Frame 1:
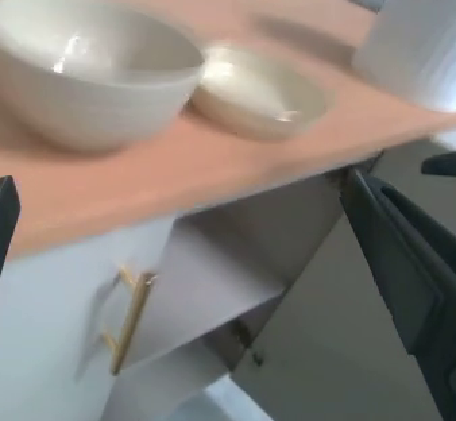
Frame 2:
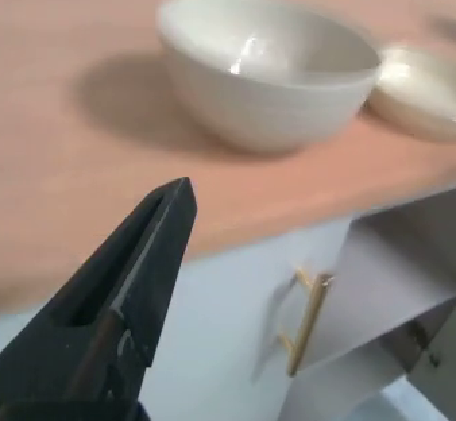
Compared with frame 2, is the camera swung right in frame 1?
yes
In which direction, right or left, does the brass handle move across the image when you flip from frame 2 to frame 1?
left
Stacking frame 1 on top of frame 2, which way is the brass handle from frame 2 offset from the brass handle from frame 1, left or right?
right
